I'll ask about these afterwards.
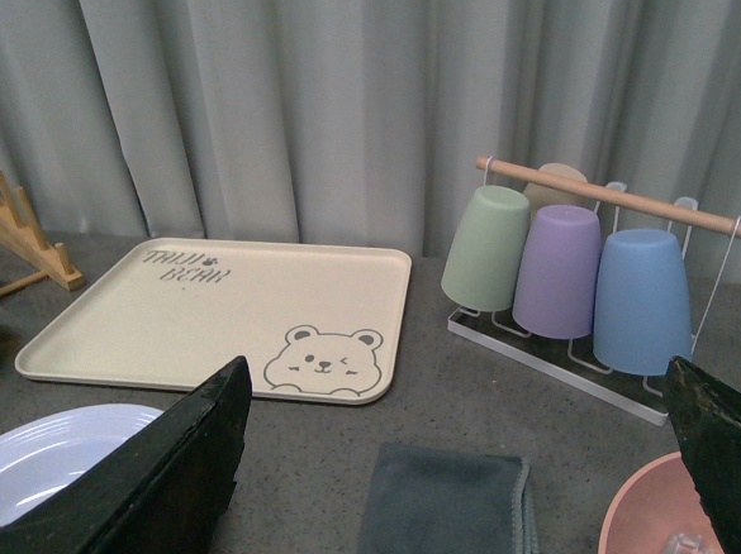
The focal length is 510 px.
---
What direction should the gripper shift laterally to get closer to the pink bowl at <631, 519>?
right
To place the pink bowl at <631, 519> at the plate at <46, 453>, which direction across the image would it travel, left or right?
left
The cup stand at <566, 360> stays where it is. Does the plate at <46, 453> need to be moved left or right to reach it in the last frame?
right
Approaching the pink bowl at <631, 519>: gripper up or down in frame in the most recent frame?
down
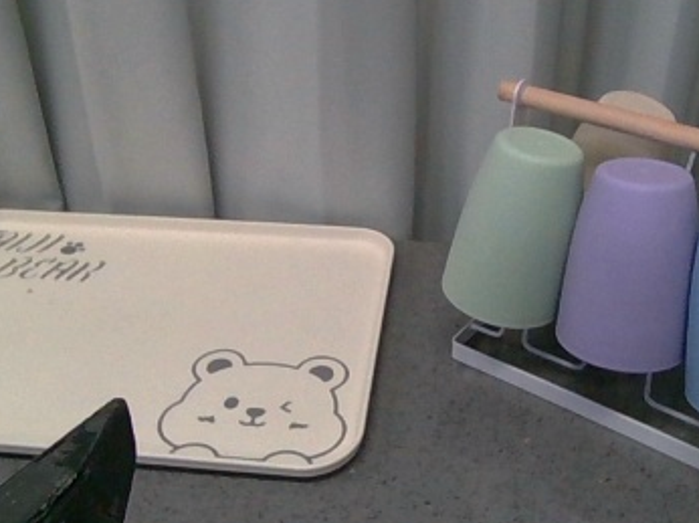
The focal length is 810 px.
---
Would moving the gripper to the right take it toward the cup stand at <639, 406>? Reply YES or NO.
YES
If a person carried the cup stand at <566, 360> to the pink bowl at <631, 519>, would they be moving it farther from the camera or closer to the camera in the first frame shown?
closer
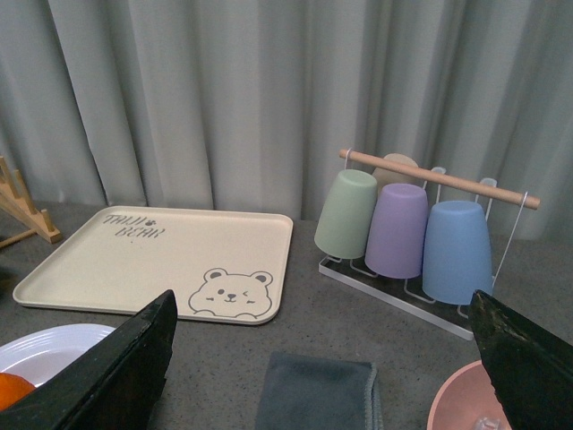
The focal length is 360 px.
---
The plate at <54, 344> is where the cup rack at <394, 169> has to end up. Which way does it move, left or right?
left
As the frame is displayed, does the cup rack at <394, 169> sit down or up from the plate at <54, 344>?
up
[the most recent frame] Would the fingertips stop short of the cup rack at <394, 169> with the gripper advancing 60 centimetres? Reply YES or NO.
NO
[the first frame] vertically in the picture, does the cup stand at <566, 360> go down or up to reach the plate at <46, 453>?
down
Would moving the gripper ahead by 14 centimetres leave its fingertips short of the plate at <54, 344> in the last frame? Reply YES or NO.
YES
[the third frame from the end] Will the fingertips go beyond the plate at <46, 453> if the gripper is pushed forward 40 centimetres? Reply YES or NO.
YES
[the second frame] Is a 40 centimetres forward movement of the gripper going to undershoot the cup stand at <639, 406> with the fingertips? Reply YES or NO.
NO
